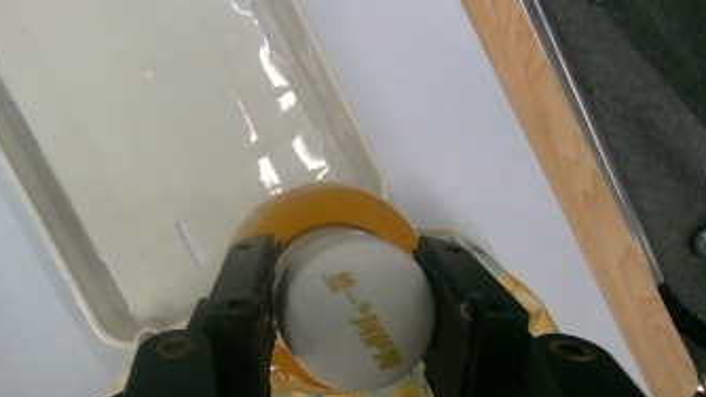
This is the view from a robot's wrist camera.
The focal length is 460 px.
the white bottle cap depth from viewpoint:
8.6 cm
the white tray depth from viewpoint:
30.9 cm
the white bottle cap est. width:
3.0 cm
